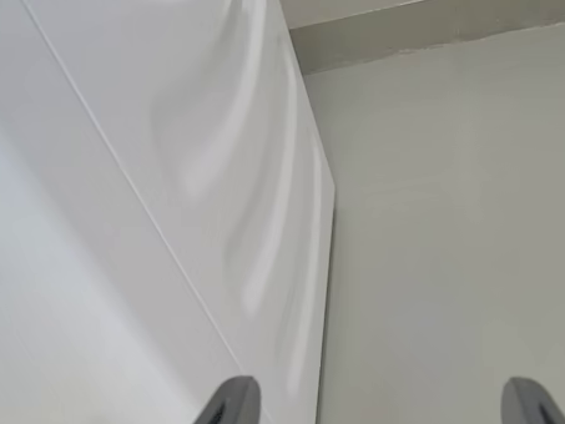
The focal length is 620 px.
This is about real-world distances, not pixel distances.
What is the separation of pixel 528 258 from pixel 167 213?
1.326 feet

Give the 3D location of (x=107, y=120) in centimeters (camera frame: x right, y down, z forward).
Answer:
(-7.2, -3.7, 28.7)

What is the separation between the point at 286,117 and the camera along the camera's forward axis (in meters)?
0.605

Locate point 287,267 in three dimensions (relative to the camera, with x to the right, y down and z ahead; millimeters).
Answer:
(6, 46, 516)

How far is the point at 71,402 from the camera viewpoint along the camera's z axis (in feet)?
1.027

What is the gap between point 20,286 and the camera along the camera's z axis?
0.865 feet

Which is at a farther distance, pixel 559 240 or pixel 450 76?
pixel 450 76

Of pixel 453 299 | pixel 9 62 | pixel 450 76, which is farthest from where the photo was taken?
pixel 450 76

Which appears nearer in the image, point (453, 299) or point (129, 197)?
point (129, 197)

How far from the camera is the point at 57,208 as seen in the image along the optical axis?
0.797 feet

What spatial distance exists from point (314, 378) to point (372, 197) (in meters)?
0.304

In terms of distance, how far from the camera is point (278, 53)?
609 millimetres

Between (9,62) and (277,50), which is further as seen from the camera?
(277,50)

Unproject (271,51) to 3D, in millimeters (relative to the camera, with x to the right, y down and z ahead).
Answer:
(-5, -135, 582)

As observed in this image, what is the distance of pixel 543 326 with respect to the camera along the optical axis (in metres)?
0.517

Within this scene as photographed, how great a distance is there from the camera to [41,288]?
0.864 feet

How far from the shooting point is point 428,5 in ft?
3.303

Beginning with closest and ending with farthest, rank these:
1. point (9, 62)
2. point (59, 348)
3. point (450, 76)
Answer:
point (9, 62)
point (59, 348)
point (450, 76)

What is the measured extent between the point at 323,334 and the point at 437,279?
0.128m

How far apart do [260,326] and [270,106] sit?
0.210m

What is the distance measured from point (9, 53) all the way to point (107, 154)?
58mm

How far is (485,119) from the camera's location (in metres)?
0.824

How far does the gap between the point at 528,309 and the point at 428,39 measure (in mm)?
606
